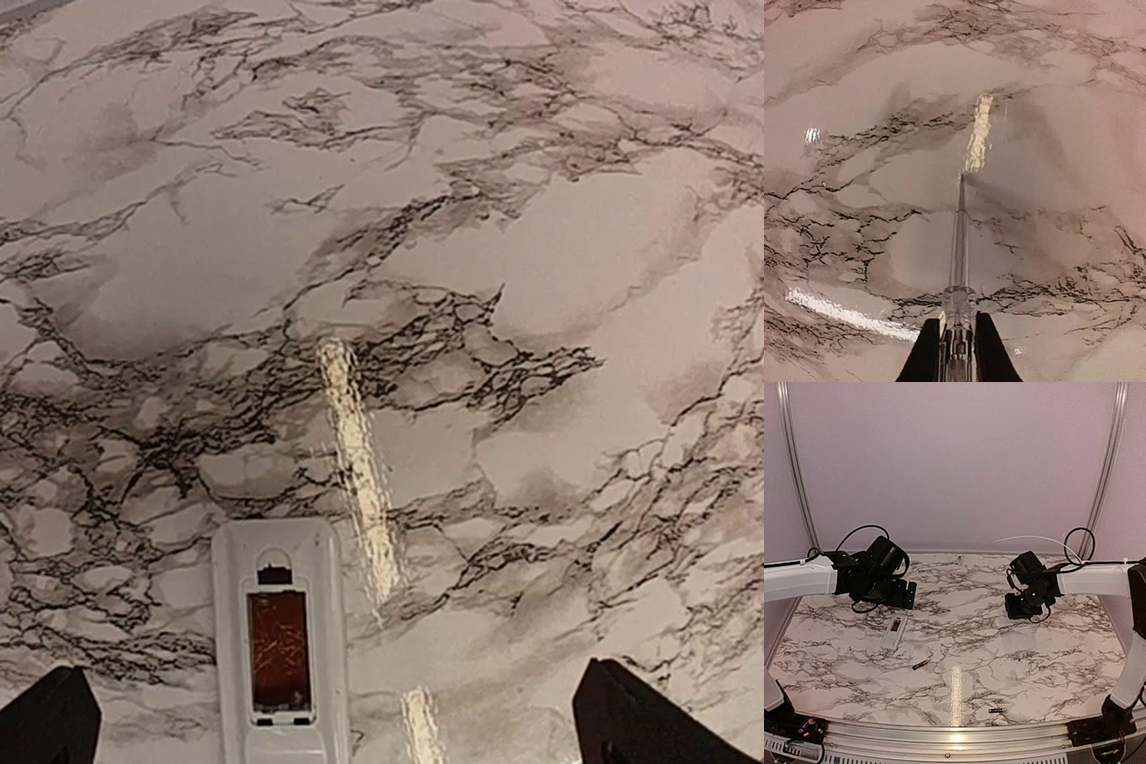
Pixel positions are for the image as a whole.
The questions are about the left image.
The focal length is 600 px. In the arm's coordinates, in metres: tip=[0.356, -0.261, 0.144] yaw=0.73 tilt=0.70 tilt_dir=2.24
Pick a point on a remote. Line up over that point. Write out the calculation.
Remote: at (279, 667)
Spot straight below the gripper: (323, 632)
Gap right in the picture ≈ -0.016 m
Gap up in the picture ≈ -0.014 m
Picture right, in the arm's axes = (cos(yaw), sin(yaw)) = (cos(0.73), sin(0.73)) = (0.745, 0.667)
Picture up, in the arm's axes = (-sin(yaw), cos(yaw)) = (-0.667, 0.745)
Move = gap right × picture right + gap up × picture up = -0.016 × (0.745, 0.667) + (-0.014) × (-0.667, 0.745) = (-0.003, -0.021) m
Goal = tip + move = (0.356, -0.261) + (-0.003, -0.021) = (0.353, -0.282) m
Distance to move = √((-0.003)² + (-0.021)²) = 0.021 m
Lined up already (within 0.02 m)? 0.021 ≥ 0.02, so no
